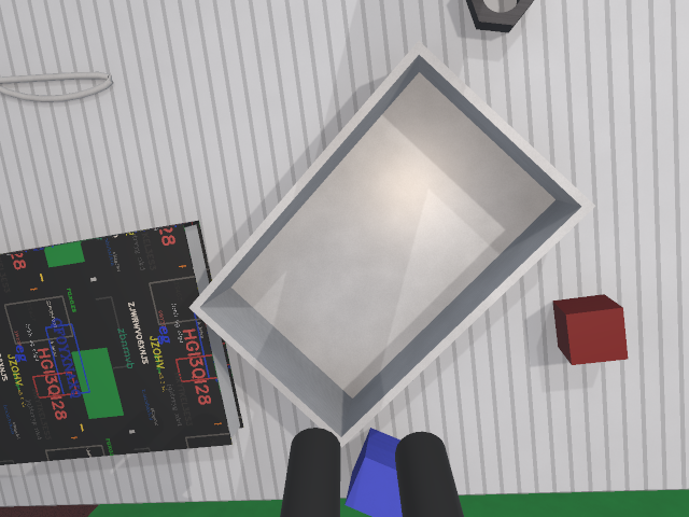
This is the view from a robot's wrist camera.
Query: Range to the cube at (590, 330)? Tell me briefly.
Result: 28.8 cm from the camera.
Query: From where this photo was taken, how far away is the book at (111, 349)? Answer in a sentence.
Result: The book at (111, 349) sits about 34.1 cm away.
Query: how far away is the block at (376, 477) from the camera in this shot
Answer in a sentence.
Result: It's about 31.6 cm away.
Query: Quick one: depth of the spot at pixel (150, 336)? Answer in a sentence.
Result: The spot at pixel (150, 336) sits about 33.5 cm away.
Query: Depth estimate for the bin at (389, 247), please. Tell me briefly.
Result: About 32.3 cm.
